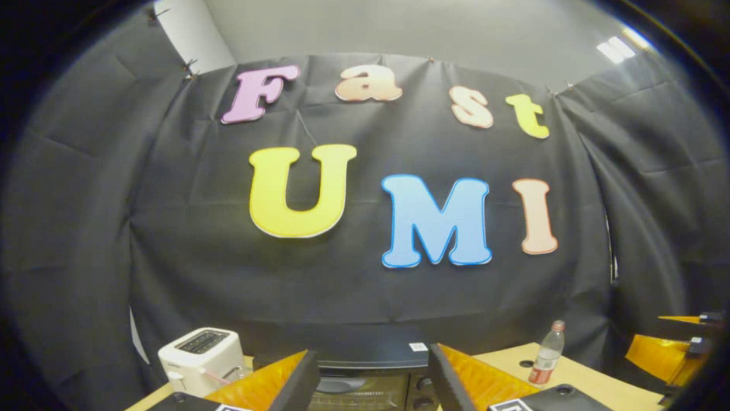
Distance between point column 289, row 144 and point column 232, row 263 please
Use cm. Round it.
roughly 50 cm
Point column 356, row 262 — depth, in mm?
roughly 745 mm
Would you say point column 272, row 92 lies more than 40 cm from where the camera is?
yes
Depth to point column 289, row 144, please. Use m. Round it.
roughly 0.84 m
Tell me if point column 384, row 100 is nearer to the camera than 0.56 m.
no
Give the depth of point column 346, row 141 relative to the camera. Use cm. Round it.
roughly 86 cm
